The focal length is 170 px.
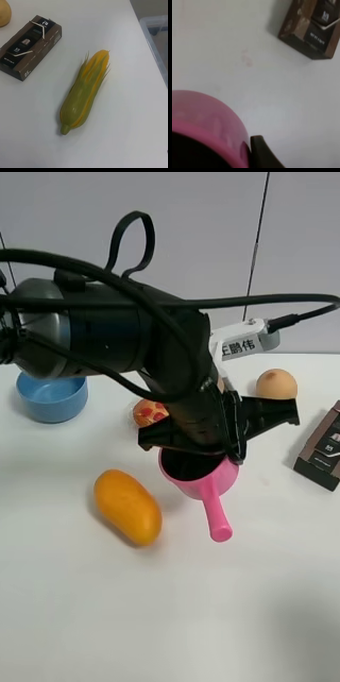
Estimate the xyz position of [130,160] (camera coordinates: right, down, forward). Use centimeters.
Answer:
(8.2, 13.7, 32.2)

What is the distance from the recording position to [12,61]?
402mm

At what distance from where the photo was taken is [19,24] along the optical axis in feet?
1.741

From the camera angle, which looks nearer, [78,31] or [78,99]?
[78,99]

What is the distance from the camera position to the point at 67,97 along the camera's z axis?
359 mm

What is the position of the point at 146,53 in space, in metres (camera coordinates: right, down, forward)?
(0.174, -0.085, 0.496)

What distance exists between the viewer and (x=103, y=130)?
0.354 meters

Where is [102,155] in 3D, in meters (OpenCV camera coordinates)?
(0.033, 0.129, 0.327)

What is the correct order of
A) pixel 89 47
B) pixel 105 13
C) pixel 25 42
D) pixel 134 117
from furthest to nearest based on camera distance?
1. pixel 105 13
2. pixel 89 47
3. pixel 25 42
4. pixel 134 117

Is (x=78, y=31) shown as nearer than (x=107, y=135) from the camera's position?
No

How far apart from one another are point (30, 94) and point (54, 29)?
195 millimetres

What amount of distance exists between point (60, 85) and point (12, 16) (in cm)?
30.7

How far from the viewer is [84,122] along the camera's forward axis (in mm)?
344

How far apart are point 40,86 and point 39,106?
5.4 cm

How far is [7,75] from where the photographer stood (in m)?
0.420

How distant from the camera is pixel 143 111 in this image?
382 mm

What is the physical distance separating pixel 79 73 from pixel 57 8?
32.7 cm

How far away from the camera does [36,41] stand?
1.459 ft

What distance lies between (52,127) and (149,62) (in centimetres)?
30.3

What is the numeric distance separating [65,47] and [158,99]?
277 millimetres

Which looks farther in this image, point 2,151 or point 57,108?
point 57,108

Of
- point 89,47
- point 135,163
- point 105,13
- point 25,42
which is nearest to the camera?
point 135,163

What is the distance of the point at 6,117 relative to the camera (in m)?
0.361
